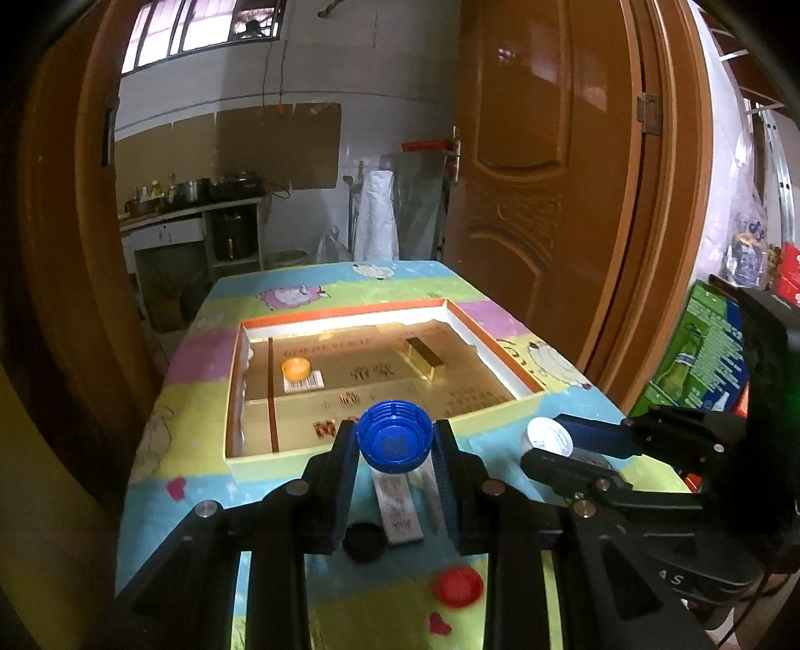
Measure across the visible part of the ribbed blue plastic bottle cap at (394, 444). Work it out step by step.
Physical span: about 3.0 cm
Endpoints: (394, 400), (394, 473)
Span in the image = 473 - 400 = 73 px
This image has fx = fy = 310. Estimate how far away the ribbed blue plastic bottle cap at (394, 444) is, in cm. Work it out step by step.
Distance = focal length * physical span / span in the image = 310 * 3.0 / 73 = 12.7 cm
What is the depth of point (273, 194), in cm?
180.0
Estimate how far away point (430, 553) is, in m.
0.177
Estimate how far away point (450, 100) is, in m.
1.794
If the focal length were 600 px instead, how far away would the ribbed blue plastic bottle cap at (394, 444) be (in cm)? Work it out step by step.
Distance = focal length * physical span / span in the image = 600 * 3.0 / 73 = 24.7 cm
